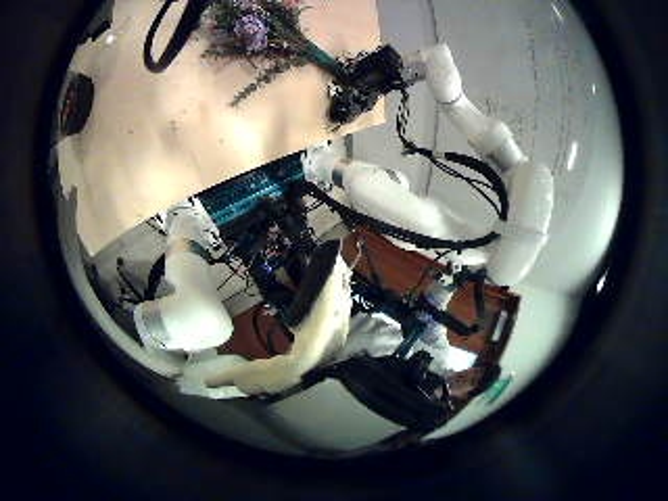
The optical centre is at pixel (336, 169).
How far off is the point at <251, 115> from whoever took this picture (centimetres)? 33.3 centimetres.
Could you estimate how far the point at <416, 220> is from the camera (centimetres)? 23.6 centimetres.
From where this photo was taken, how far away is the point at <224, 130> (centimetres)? 29.8 centimetres.
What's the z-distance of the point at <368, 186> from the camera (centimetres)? 29.6 centimetres.
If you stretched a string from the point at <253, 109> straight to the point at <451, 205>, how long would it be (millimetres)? 1344 millimetres.
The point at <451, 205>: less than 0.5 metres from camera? No.
